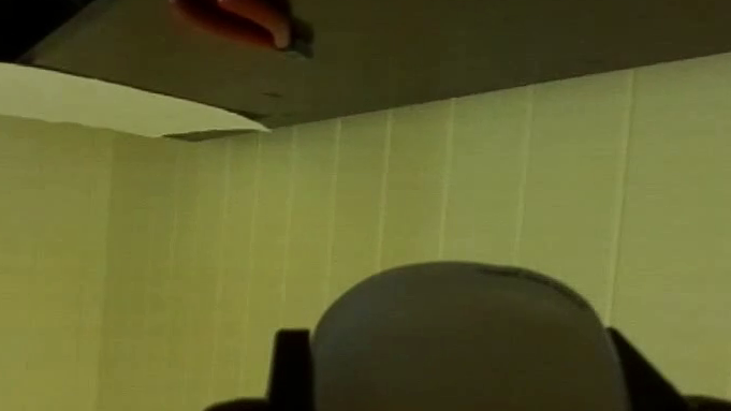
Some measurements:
Depth comparison of the cup located at (x=470, y=391) and pixel (x=88, y=312): the farther is pixel (x=88, y=312).
Depth comparison of pixel (x=11, y=363) and pixel (x=589, y=99): the farther is pixel (x=11, y=363).
Depth comparison of pixel (x=82, y=81) and pixel (x=692, y=133): the farther is pixel (x=82, y=81).
